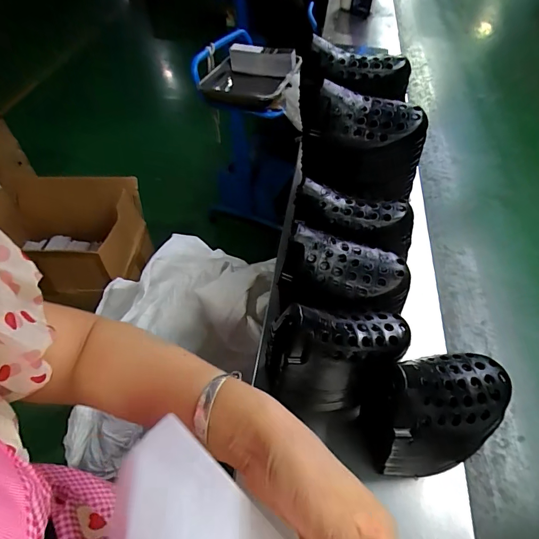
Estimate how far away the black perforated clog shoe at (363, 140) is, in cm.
53.6
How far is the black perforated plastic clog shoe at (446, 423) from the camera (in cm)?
38.5
